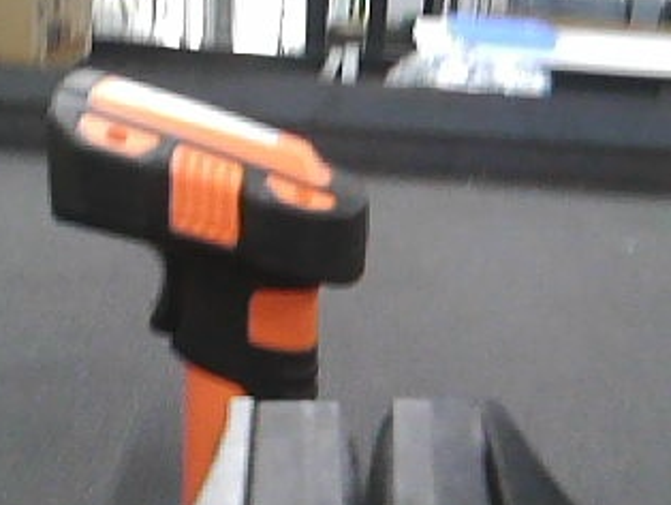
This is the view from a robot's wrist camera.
scanner gun visible: Y
